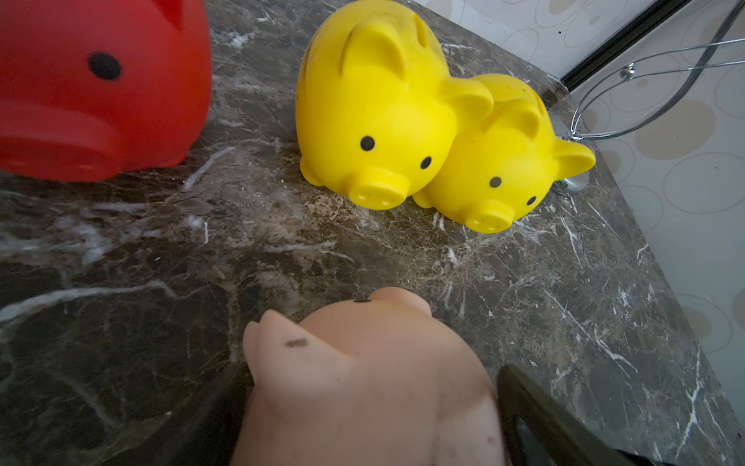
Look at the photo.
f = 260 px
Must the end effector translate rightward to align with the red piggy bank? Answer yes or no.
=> No
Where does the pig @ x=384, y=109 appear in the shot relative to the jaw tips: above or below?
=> Above
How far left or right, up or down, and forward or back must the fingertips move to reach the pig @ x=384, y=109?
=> 0.7 centimetres right, 8.1 centimetres up and 7.5 centimetres forward
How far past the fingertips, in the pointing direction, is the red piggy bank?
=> 3.3 centimetres
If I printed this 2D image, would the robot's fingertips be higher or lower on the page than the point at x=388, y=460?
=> Higher
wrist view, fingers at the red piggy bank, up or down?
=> Up
